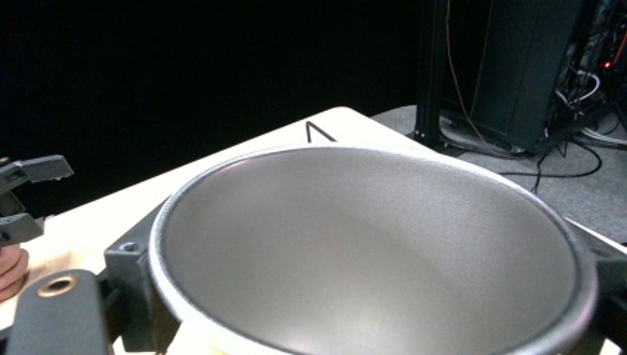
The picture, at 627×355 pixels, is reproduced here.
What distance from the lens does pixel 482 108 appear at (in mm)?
1476

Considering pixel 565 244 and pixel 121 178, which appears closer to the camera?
pixel 565 244

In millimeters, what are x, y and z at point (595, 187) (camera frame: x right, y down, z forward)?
(1109, 39, 1254)

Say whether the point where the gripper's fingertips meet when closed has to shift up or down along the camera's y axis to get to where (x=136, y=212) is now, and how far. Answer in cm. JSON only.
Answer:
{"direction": "down", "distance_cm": 4.1}

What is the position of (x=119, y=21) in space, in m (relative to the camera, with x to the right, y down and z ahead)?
(-0.511, -0.411, 0.840)

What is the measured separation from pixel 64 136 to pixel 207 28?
504mm

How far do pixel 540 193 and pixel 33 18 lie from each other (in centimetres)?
169.2

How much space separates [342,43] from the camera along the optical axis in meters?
1.282

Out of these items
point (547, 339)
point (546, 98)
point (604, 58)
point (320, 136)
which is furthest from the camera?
point (604, 58)

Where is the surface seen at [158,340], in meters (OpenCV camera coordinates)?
(-0.031, 0.033, 0.065)

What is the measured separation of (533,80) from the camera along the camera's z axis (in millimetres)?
1273

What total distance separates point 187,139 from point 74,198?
370 mm

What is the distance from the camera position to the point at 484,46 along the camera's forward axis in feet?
4.396

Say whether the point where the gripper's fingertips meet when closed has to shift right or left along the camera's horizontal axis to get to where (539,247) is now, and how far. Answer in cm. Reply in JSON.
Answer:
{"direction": "right", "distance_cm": 3.8}

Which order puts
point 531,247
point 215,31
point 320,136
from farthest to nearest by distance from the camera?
1. point 215,31
2. point 320,136
3. point 531,247

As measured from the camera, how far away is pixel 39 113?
819mm

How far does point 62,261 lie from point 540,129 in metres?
1.594

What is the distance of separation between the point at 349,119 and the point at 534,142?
1198mm

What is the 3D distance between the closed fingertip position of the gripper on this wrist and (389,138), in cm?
40.2

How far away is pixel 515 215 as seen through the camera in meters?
0.074

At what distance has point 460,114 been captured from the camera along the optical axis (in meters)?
1.568

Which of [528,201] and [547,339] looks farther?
[528,201]

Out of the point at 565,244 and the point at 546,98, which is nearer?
the point at 565,244

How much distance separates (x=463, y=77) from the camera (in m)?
1.461

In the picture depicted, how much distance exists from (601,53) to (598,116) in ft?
0.900

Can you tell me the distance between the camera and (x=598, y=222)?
1.118m

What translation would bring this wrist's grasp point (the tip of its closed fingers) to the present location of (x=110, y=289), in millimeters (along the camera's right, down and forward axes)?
(-48, 15, -50)
